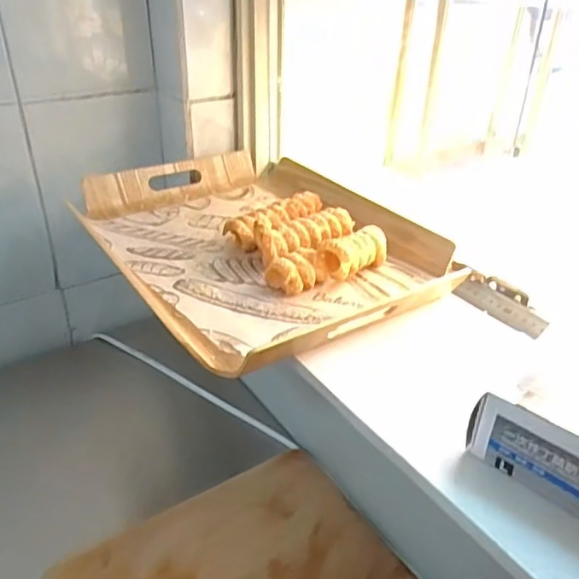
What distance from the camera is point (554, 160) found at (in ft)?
3.236

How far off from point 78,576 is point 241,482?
8.32 inches

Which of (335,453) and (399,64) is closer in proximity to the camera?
(335,453)

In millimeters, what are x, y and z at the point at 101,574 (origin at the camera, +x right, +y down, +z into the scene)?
(-201, 304, 604)

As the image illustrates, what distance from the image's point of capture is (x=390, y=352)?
52.4 cm

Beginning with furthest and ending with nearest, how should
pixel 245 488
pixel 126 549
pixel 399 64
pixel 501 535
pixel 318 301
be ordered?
pixel 399 64 → pixel 245 488 → pixel 126 549 → pixel 318 301 → pixel 501 535

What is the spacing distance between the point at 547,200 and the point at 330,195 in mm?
373

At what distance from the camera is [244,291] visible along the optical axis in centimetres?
58.8

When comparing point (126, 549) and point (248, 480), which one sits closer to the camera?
point (126, 549)

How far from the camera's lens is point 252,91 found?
0.824 metres

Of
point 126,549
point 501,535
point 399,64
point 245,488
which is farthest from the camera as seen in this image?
point 399,64

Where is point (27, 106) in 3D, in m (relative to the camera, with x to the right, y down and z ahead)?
(-0.360, -0.252, 0.779)

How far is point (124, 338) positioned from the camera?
3.382 feet

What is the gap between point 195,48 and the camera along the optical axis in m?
0.772

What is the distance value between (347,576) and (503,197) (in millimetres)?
604

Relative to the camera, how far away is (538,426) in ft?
1.196

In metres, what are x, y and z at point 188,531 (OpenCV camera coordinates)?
(-0.117, 0.279, 0.654)

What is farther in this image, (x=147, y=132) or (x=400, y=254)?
(x=147, y=132)

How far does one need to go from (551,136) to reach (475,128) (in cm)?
14.7

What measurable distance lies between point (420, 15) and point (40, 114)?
57.2cm

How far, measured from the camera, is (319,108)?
0.882 meters

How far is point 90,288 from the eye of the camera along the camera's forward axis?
3.177ft

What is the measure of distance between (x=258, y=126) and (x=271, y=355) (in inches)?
19.31
